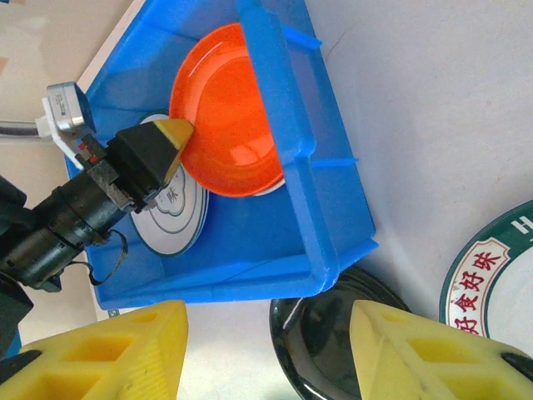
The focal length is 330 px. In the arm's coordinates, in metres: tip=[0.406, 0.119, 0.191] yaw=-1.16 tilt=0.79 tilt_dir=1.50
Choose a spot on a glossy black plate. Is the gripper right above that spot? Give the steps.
Glossy black plate: pixel (325, 342)
Spot straight below the gripper: (439, 224)
Error right in the picture ≈ -0.085 m
Error up in the picture ≈ -0.119 m
Picture right, in the arm's axes = (cos(yaw), sin(yaw)) = (cos(-1.16), sin(-1.16)) = (0.399, -0.917)
Picture up, in the arm's axes = (-sin(yaw), cos(yaw)) = (0.917, 0.399)
Move = error right * picture right + error up * picture up = -0.085 * (0.399, -0.917) + (-0.119) * (0.917, 0.399) = (-0.143, 0.030) m
Target = tip + move = (0.406, 0.119) + (-0.143, 0.030) = (0.263, 0.149) m
Distance to move = sqrt((-0.143)^2 + 0.030^2) = 0.146 m
Lined up (within 0.02 m)? 0.146 >= 0.02, so no
